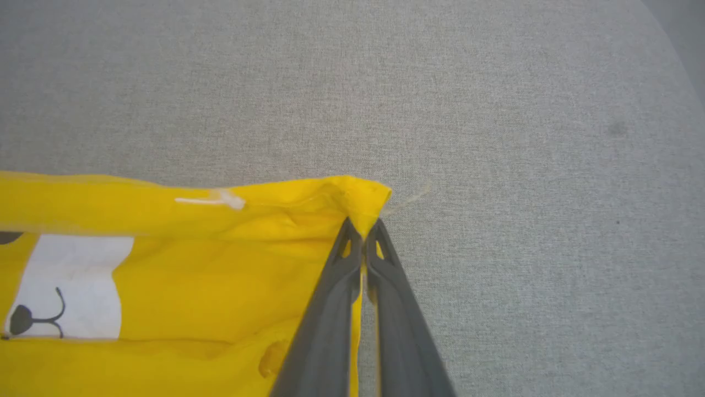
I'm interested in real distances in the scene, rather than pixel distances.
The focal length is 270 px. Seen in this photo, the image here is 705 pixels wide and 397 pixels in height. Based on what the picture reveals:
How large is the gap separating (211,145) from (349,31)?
13.9 centimetres

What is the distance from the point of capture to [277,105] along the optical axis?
19.0 centimetres

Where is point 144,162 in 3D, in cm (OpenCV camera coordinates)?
(-14.0, -2.3, 17.8)

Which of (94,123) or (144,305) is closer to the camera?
(144,305)

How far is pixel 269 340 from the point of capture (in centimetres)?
13.6

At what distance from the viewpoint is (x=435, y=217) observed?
0.170 meters

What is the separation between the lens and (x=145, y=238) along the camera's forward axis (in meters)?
0.149

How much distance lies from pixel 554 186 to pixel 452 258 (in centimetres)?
8.9

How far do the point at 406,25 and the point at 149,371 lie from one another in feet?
0.935

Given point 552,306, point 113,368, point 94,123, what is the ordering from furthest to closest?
point 94,123
point 552,306
point 113,368

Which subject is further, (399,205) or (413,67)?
(413,67)

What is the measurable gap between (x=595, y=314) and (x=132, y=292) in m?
0.273

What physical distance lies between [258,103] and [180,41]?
0.096m

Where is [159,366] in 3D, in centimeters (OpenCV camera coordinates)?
(-10.0, 8.7, 13.5)

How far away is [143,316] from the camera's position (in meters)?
0.146

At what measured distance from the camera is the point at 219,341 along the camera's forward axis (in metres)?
0.144

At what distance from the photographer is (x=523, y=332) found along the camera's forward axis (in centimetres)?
15.6

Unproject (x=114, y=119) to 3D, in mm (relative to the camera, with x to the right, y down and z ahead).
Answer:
(-171, -55, 188)

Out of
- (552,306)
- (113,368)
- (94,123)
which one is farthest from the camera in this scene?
(94,123)

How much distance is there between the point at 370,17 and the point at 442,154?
0.439 feet

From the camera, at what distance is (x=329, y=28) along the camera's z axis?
21.7 centimetres

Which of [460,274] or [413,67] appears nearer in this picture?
[460,274]

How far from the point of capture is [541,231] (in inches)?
6.78
